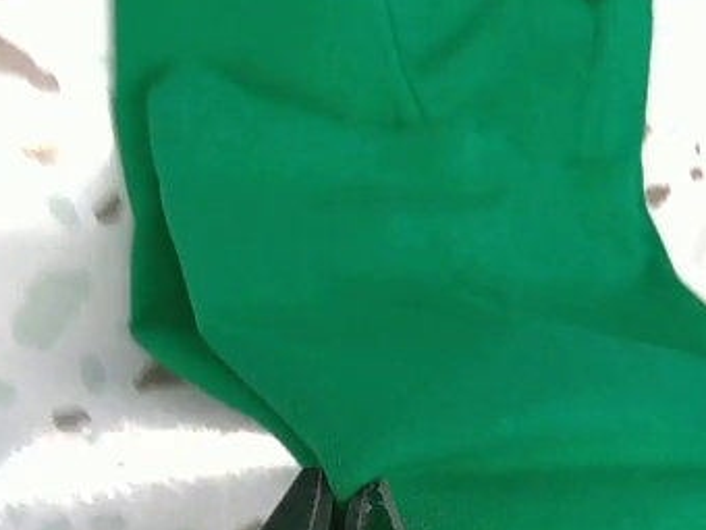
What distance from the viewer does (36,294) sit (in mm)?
240

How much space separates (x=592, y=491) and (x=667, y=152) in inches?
8.63

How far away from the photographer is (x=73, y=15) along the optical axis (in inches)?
9.73

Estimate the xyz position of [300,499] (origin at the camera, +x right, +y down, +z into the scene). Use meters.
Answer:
(-0.008, 0.036, 0.122)

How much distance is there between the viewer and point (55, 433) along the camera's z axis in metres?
0.242

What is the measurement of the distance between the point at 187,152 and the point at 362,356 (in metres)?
0.084

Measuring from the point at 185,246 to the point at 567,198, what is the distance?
0.541ft

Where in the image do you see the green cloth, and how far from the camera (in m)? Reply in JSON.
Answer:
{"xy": [437, 287], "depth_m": 0.288}

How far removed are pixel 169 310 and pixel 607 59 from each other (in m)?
0.214

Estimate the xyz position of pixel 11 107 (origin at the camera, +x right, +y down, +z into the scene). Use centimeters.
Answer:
(-9.6, -4.4, 23.8)

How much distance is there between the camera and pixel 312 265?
0.269m

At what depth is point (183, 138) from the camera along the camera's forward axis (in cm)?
25.7

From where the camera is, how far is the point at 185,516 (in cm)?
26.2

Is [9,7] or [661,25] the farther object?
[661,25]

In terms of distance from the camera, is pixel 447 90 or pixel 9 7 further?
pixel 447 90

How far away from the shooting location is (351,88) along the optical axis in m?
0.288

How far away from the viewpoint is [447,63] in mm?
307

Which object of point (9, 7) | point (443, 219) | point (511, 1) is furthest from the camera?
point (511, 1)
